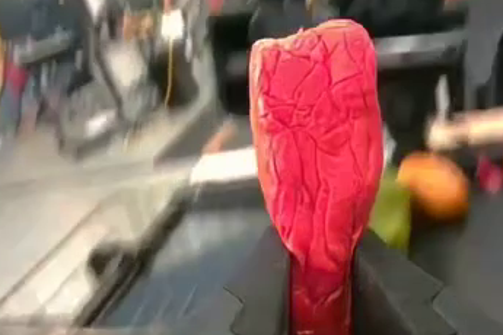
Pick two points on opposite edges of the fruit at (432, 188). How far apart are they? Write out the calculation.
Physical size ~ 6.1 cm
Edge pixels: (416, 203), (456, 167)
Apparent size = sqrt((456 - 416)**2 + (203 - 167)**2) = 54 px
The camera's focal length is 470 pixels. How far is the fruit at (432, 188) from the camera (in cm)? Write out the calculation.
Distance = focal length * physical size / apparent size = 470 * 6.1 / 54 = 53.1 cm
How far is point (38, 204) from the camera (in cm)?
330.6
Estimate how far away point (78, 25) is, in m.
3.930
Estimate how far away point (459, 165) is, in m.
0.603
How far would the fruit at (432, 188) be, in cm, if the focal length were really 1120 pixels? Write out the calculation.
Distance = focal length * physical size / apparent size = 1120 * 6.1 / 54 = 126.5 cm
